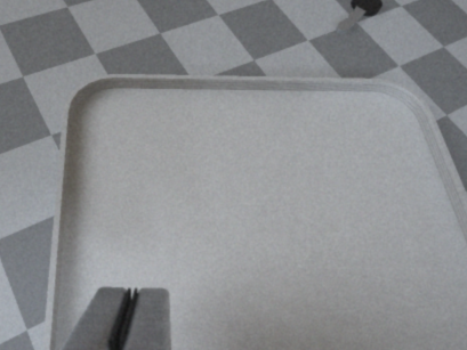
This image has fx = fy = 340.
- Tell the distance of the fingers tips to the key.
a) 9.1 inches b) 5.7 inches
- a)
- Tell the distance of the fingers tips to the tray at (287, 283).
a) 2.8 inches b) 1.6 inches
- a)
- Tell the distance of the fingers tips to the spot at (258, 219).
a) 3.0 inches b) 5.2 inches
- a)
